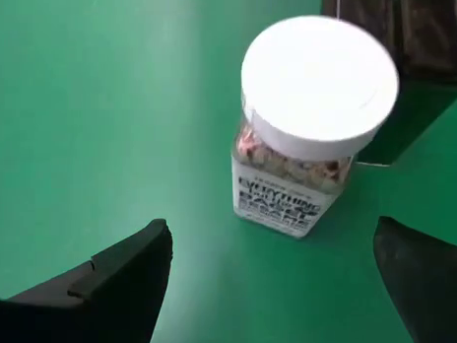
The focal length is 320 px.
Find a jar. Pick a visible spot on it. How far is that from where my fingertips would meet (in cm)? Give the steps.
Where the fingertips would meet: at (272, 235), depth ≈ 11.0 cm
Jar: at (320, 76), depth ≈ 9.6 cm
Forward = object depth − fingertip depth = 9.6 − 11.0 = -1.4 cm
Right of the fingertips ≈ 1.3 cm
Down from the fingertips ≈ -5.0 cm
Distance = √(forward² + right² + down²) = √((-1.4)² + 1.3² + (-5.0)²) = 5.4 cm
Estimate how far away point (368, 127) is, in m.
0.088
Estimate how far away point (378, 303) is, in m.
0.171
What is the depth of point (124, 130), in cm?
20.7
